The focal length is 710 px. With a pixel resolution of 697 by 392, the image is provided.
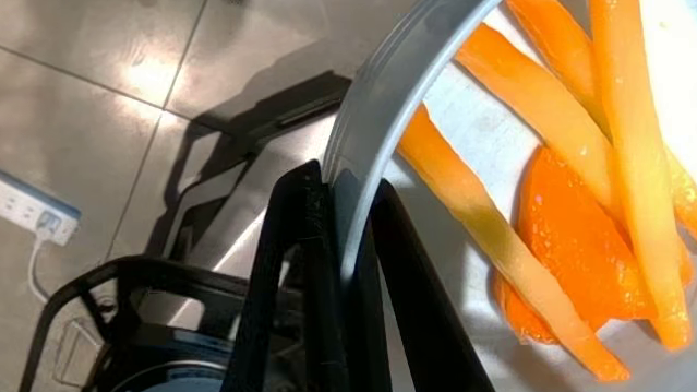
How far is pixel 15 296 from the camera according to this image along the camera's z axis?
115.9cm

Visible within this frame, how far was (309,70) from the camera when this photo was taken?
1.132 metres

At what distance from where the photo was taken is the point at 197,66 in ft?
3.578

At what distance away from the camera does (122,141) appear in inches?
43.46

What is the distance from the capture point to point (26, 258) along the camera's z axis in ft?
3.737

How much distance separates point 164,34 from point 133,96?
108 millimetres

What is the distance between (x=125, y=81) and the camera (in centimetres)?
107.4

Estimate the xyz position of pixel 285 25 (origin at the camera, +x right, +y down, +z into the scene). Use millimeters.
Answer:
(-99, -261, 1100)

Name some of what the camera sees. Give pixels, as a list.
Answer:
- scraps [575,149]

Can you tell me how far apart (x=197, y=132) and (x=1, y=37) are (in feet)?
1.060

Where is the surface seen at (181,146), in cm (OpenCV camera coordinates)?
(-27.0, -7.9, 113.1)

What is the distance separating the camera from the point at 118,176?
1124 mm

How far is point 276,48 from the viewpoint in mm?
1109

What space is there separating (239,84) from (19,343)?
600 millimetres
